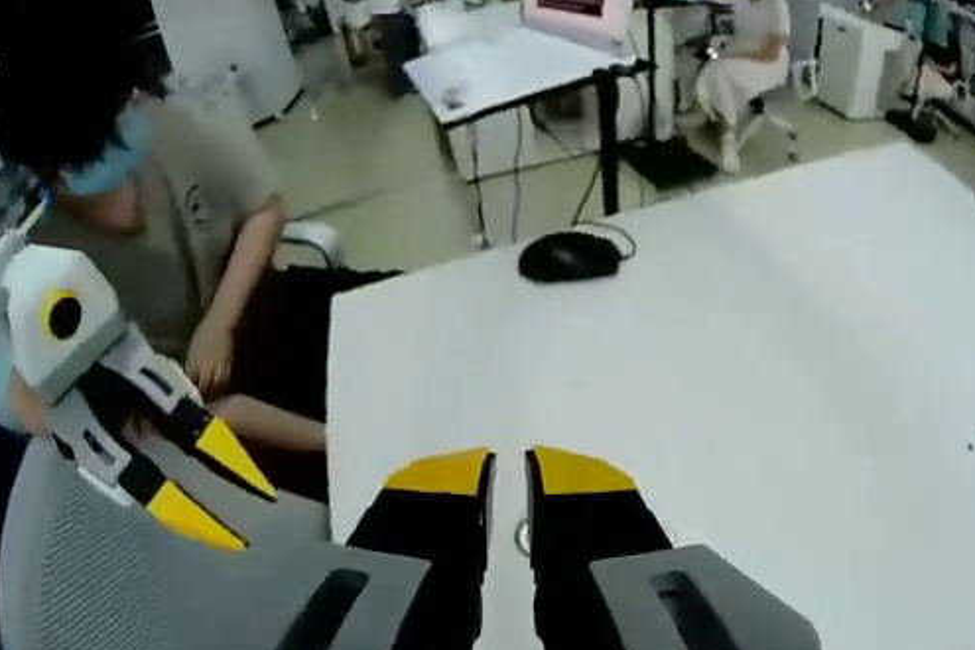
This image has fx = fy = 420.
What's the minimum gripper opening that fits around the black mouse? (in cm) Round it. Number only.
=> 6
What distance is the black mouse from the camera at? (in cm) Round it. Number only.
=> 45
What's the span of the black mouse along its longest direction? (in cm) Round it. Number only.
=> 11
